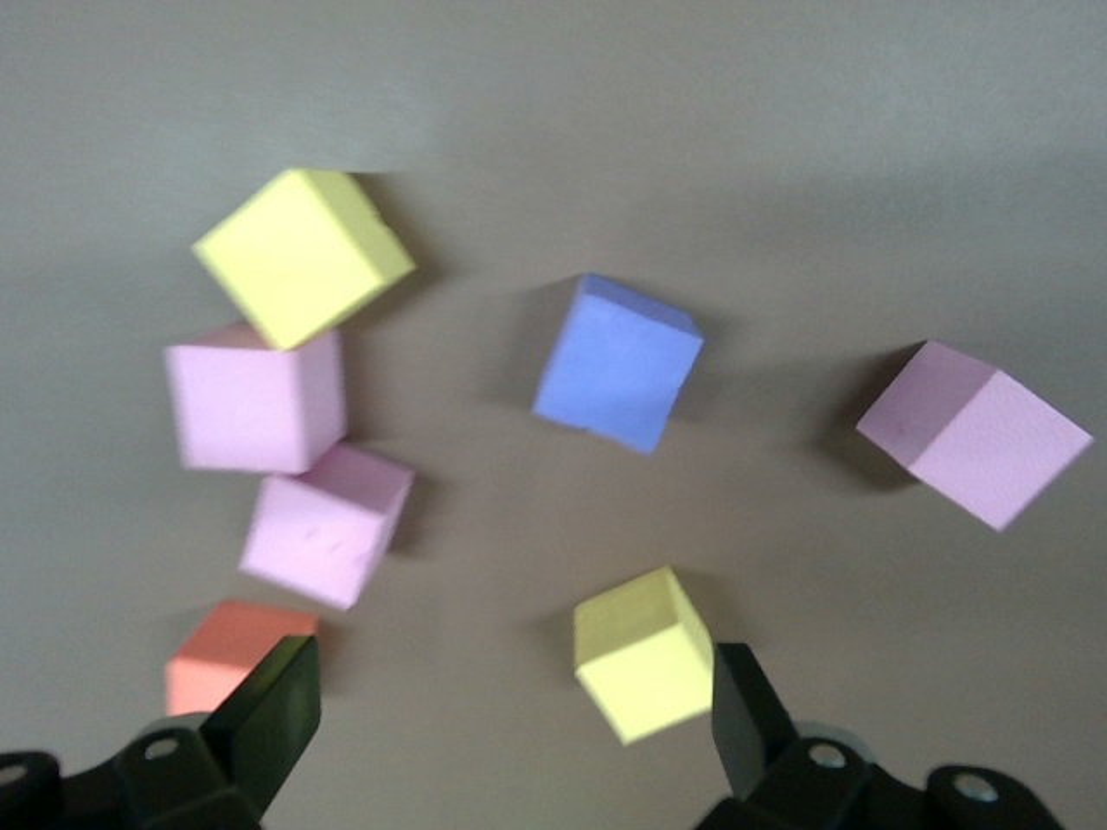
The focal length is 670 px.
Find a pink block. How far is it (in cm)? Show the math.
Position in the image: (260, 407)
Edges: (173, 398), (343, 398)
Apparent size = 343 − 173 = 170 px
Actual size ≈ 8.4 cm
Depth = focal length × actual size ÷ apparent size = 670 × 8.4 ÷ 170 = 33.1 cm
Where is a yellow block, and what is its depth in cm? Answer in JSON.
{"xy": [305, 251], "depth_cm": 29.3}
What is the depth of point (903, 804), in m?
0.10
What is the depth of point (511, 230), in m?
0.35
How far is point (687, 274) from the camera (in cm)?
35.3
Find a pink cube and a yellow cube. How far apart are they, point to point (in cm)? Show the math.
Pink cube: at (966, 427), depth ≈ 30.5 cm
Yellow cube: at (644, 640), depth ≈ 36.0 cm
Offset in the image plane ≈ 18.1 cm
Depth offset = 36.0 − 30.5 = 5.5 cm
Distance = √(offset in the image plane² + depth offset²) = √(18.1² + 5.5²) = 18.9 cm
